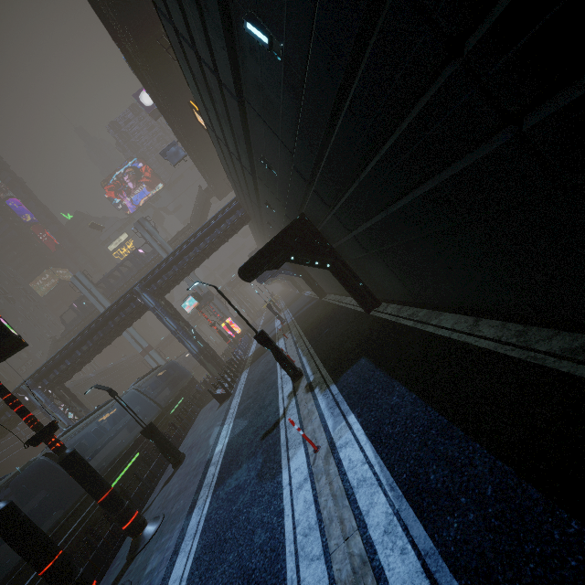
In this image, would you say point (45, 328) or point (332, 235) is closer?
point (332, 235)

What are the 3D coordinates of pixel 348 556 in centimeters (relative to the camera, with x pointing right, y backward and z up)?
(78, -407, -367)

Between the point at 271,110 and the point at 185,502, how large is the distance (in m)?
12.6

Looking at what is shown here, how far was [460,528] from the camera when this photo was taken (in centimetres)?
337

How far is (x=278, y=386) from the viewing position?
13141mm

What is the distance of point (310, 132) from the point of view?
6.43 meters

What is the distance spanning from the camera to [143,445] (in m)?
17.5

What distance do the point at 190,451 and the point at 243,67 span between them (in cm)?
1626

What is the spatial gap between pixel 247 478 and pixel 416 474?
17.9ft

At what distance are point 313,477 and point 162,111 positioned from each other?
3477cm

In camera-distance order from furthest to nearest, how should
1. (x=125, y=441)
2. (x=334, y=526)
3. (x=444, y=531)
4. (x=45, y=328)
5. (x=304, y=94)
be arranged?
(x=45, y=328) > (x=125, y=441) > (x=304, y=94) > (x=334, y=526) > (x=444, y=531)

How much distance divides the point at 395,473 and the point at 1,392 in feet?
39.7

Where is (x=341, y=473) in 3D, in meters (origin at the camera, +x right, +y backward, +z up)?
(0.93, -5.59, -3.47)

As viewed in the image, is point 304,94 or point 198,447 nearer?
point 304,94

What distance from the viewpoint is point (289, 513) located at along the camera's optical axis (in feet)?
18.7

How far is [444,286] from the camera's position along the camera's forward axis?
23.1ft

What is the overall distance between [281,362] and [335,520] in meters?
7.07

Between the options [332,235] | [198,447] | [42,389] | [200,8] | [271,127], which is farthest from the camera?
[42,389]

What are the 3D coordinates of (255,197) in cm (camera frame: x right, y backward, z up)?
(-236, -1862, 602)

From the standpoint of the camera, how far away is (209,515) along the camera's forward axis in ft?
26.2

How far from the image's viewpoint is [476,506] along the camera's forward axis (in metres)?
3.44

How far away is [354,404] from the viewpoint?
7.24 m

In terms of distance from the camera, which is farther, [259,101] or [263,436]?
[263,436]
